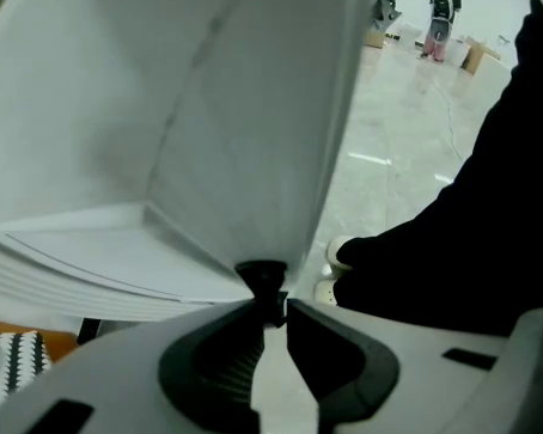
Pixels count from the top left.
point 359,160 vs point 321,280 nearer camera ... point 321,280
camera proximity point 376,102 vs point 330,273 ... point 330,273
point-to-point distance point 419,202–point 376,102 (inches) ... 35.0
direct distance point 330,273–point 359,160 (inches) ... 23.5
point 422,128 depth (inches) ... 37.4
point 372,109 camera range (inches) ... 41.4
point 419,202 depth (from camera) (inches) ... 28.1
